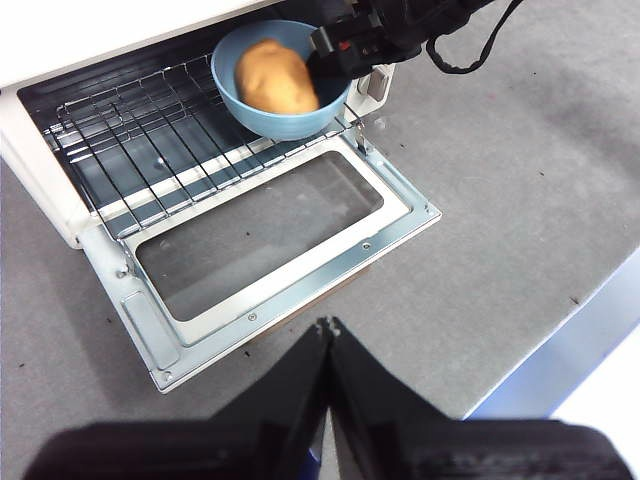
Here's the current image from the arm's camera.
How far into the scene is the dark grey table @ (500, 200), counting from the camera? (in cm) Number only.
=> 50.6
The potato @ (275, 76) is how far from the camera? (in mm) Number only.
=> 385
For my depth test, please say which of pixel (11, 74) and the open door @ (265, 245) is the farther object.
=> open door @ (265, 245)
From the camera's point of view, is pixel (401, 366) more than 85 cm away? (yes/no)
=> no
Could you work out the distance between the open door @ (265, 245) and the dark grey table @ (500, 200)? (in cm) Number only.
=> 26.4
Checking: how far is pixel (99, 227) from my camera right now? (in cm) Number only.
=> 39.9
